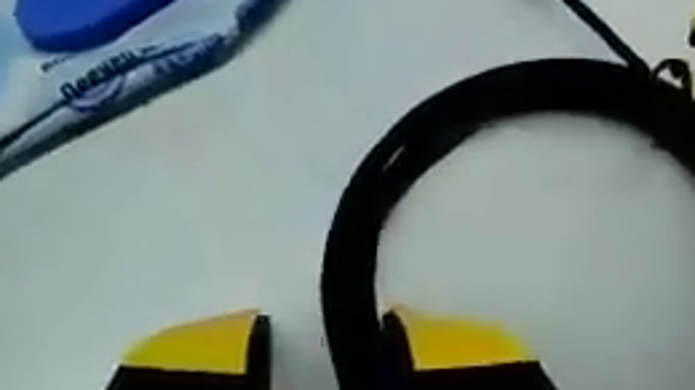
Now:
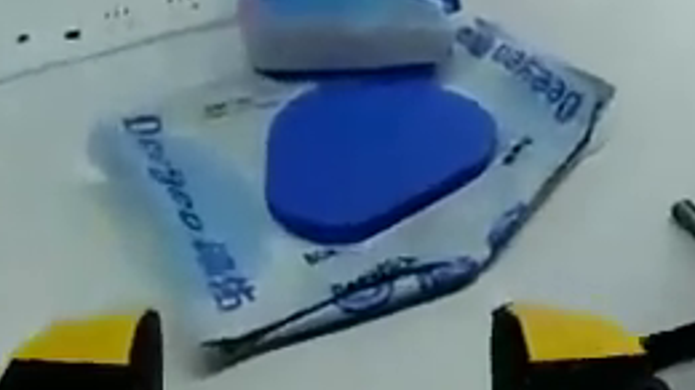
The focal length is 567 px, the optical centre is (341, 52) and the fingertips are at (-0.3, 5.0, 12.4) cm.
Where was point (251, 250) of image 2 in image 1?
out of view
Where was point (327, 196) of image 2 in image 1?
[71, 7]
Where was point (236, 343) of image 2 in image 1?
out of view
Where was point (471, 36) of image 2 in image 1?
out of view
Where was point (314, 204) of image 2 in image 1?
[57, 18]
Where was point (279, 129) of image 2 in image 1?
out of view
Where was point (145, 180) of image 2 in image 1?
out of view
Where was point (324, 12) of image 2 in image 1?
out of view
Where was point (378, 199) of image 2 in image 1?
out of view
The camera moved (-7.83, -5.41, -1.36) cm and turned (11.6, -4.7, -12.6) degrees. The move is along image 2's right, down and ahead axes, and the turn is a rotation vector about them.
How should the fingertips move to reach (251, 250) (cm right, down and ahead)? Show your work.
Same point in image 1: out of view, so can't triangulate
Depth by eye ≈ 19.7 cm
Right of the camera ≈ -3.3 cm
Down from the camera ≈ 7.3 cm
From the fingertips = (right, down, depth) - fingertips = (-3.3, 7.3, 19.7) - (-0.3, 5.0, 12.4) = (-3.0, 2.3, 7.3) cm
Would closing now pinch that exact spot? no
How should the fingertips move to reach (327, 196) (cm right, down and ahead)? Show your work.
Same point in image 1: (71, 7)
Lens distortion: too large to triangulate
Depth by eye ≈ 21.9 cm
Right of the camera ≈ -0.6 cm
Down from the camera ≈ 5.7 cm
From the fingertips = (right, down, depth) - fingertips = (-0.6, 5.7, 21.9) - (-0.3, 5.0, 12.4) = (-0.3, 0.7, 9.5) cm
Would closing now pinch that exact spot? no
